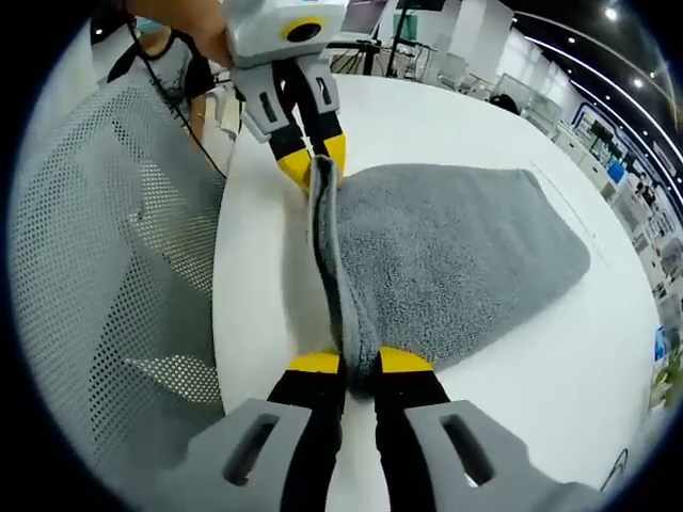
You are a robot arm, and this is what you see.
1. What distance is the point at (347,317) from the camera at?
11.0 centimeters
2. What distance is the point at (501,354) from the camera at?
13.0 centimeters
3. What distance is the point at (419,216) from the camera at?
18.8 centimeters
